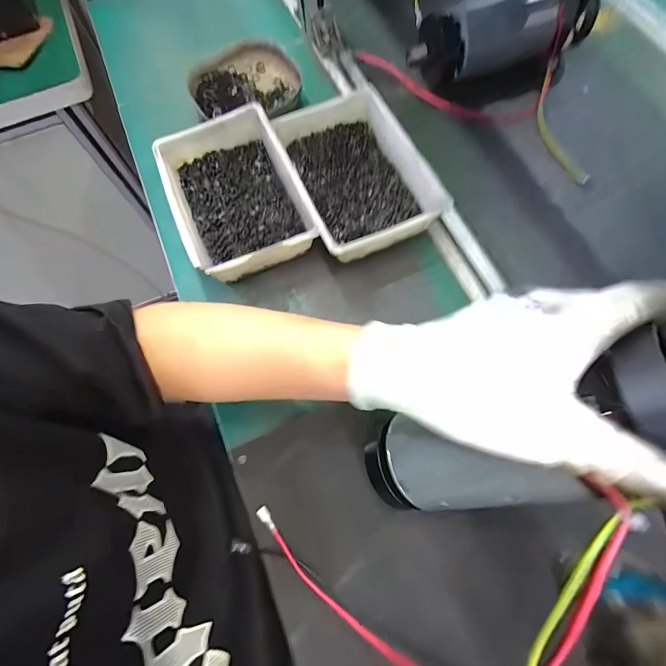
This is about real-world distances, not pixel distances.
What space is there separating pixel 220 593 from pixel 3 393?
0.222 metres

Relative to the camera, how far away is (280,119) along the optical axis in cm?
44.8

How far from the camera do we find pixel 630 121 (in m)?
0.529

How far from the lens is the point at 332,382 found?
0.707ft

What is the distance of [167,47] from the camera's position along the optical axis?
2.264 feet

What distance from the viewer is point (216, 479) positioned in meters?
0.356

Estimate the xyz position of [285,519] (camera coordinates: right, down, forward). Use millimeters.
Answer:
(-44, 173, 339)

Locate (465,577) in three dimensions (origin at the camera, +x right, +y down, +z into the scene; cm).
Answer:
(11.3, 20.8, 31.2)

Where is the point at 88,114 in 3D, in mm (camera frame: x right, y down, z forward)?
(-406, -363, 606)

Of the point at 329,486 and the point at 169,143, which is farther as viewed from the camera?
the point at 169,143

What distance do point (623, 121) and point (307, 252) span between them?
0.509 m

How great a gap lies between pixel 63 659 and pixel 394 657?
215 mm

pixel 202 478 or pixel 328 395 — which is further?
pixel 202 478

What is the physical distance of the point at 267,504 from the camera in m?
0.344

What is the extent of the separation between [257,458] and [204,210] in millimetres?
286

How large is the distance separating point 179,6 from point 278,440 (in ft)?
2.548

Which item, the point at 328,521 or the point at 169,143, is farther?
the point at 169,143

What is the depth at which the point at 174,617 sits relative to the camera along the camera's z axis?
23.8cm

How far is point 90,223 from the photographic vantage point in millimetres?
715

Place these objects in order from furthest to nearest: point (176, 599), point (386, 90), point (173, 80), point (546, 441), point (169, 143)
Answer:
point (173, 80), point (386, 90), point (169, 143), point (176, 599), point (546, 441)

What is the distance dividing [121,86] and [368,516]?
85.3 centimetres

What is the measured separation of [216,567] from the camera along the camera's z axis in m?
0.303

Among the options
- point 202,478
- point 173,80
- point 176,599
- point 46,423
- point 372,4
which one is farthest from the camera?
point 173,80
